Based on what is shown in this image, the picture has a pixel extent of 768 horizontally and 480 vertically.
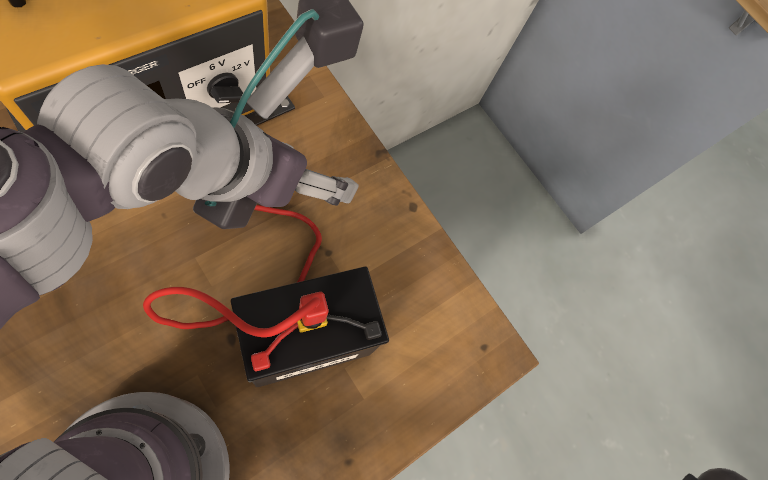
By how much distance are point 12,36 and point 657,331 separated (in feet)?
5.943

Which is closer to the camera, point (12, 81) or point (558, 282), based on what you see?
point (12, 81)

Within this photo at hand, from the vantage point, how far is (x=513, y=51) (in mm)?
1614

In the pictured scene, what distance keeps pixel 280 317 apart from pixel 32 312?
29.4 cm

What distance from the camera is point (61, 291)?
58.1cm

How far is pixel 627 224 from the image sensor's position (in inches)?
71.52

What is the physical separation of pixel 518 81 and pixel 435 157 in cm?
36.3

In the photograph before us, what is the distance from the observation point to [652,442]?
1.553 m

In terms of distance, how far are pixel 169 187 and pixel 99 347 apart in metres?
0.466

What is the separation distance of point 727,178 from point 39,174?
232.7 centimetres

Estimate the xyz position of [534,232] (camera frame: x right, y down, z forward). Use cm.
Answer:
(51.2, -2.6, 173.7)

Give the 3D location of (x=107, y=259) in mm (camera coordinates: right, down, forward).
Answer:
(-326, 23, 602)

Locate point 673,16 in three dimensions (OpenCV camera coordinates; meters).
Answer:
(0.653, -0.504, 1.152)

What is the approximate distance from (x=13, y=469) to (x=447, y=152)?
1625 mm

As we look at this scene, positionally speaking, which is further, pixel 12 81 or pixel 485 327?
pixel 485 327

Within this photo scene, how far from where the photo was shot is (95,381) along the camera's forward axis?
1.821 feet

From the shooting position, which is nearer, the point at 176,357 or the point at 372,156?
the point at 176,357

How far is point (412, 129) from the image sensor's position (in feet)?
5.648

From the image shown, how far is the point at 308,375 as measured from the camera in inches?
23.49

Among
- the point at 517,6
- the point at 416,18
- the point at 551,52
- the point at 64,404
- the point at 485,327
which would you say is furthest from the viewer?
the point at 551,52

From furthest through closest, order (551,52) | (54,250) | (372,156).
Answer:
(551,52) → (372,156) → (54,250)

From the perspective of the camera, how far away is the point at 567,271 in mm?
1707

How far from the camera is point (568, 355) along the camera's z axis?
1.603 meters
